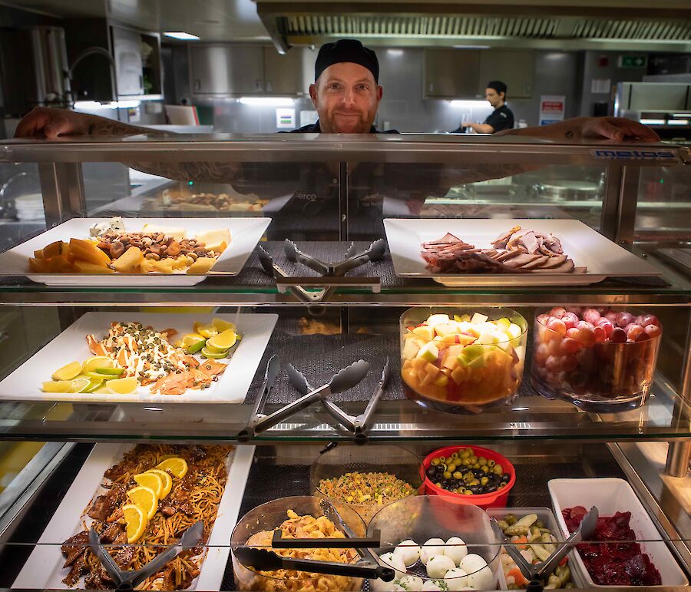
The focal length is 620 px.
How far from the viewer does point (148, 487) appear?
1.61 metres

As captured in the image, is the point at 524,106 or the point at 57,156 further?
the point at 524,106

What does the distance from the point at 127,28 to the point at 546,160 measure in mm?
5904

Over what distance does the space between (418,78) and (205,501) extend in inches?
272

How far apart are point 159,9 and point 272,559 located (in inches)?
181

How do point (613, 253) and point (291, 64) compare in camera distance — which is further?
point (291, 64)

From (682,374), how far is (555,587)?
0.57 meters

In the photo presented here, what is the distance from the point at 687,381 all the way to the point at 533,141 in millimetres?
657

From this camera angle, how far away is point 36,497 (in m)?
1.58

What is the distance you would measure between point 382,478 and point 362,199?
735 mm

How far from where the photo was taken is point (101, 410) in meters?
1.34

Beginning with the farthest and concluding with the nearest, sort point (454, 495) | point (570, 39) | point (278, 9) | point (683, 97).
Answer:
point (683, 97) → point (570, 39) → point (278, 9) → point (454, 495)

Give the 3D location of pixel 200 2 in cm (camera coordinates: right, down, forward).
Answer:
(-100, -201, 425)

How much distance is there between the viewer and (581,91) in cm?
761

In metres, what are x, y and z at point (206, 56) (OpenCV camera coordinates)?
(-1.70, -2.94, 7.62)

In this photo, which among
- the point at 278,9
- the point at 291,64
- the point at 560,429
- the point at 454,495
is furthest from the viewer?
the point at 291,64

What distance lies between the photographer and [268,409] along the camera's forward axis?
132 cm

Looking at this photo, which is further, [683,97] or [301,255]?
[683,97]

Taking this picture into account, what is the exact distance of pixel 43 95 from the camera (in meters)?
5.03

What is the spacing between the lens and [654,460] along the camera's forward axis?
5.49ft

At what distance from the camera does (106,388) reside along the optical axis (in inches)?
54.6

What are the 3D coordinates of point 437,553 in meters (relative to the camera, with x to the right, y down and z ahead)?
(0.21, 0.58, 1.39)

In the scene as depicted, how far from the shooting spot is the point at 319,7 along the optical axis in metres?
2.02
